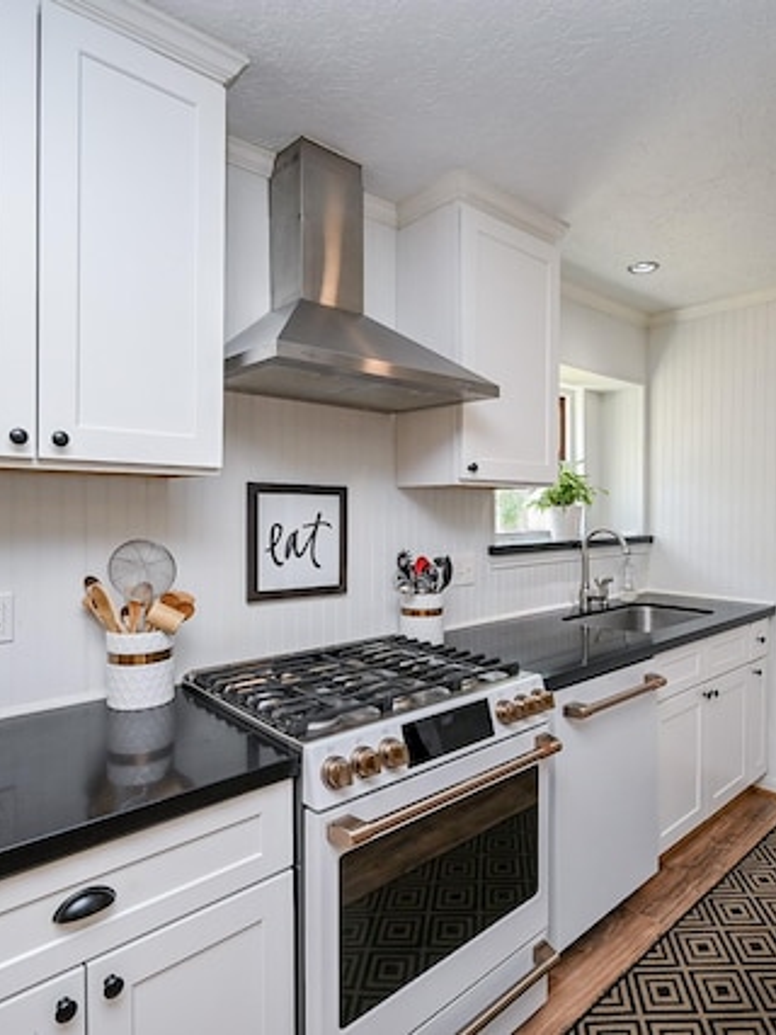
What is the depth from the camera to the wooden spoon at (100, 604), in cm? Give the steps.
Edge pixels: (86, 576), (115, 632)
Real size parallel to the image plane ≈ 15.2 cm
Apparent size = sqrt((115 - 86)^2 + (632 - 576)^2) = 63 px
Focal length ≈ 640 px
Distance from the camera = focal length * real size / apparent size = 640 * 15.2 / 63 = 154.4 cm
